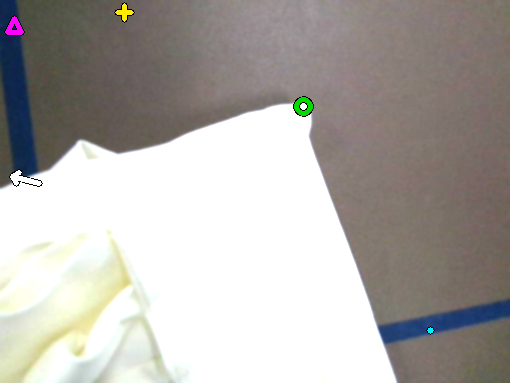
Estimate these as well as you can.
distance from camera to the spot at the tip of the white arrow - 17.6 cm
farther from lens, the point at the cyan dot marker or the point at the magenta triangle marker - the point at the cyan dot marker
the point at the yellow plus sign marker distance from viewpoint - 18.4 cm
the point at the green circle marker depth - 18.7 cm
